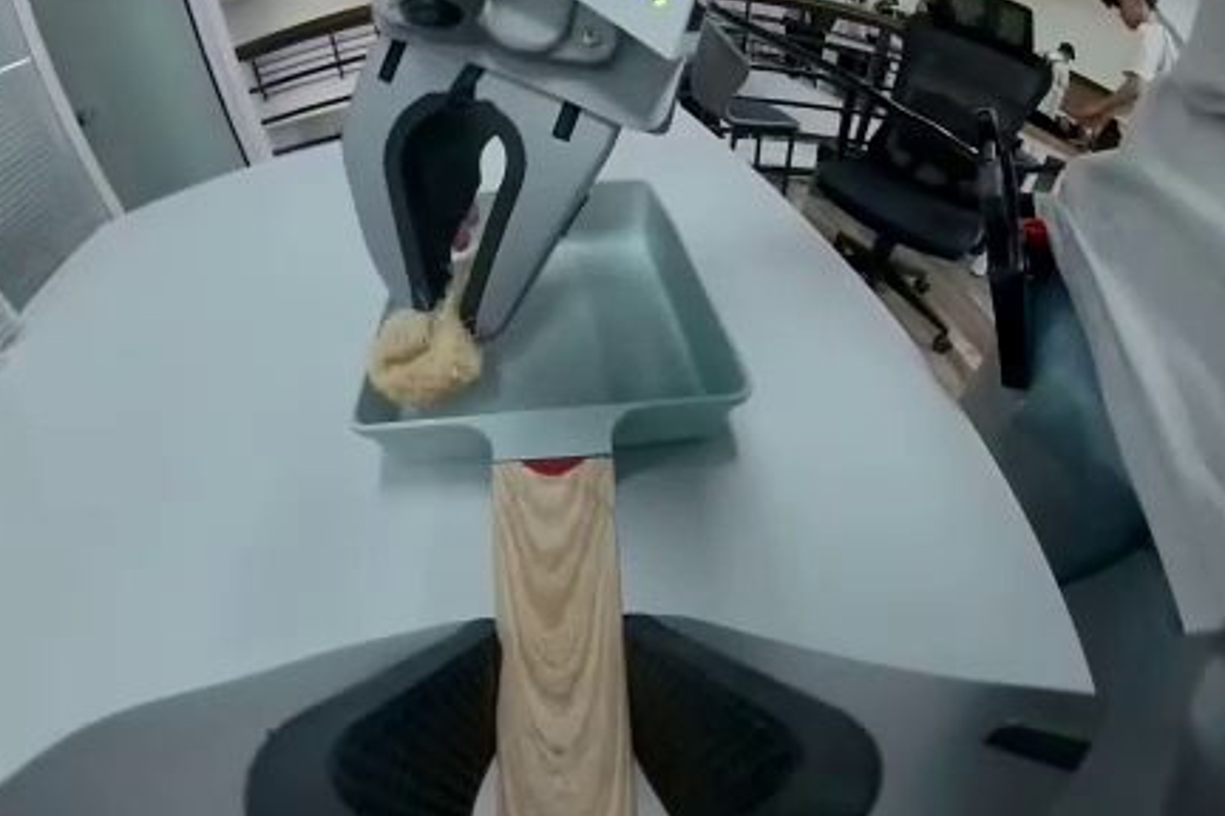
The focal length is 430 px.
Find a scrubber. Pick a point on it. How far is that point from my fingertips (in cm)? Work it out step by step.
Where the fingertips would meet: pixel (588, 605), depth ≈ 11.0 cm
Scrubber: pixel (423, 358), depth ≈ 15.7 cm
Forward = object depth − fingertip depth = 15.7 − 11.0 = 4.7 cm
Right of the fingertips ≈ -5.9 cm
Down from the fingertips ≈ -7.3 cm
Distance = √(forward² + right² + down²) = √(4.7² + (-5.9)² + (-7.3)²) = 10.5 cm
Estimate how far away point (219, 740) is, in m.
0.109
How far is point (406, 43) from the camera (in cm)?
10.7
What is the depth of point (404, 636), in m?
0.143
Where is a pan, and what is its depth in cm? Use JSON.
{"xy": [639, 352], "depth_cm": 22.3}
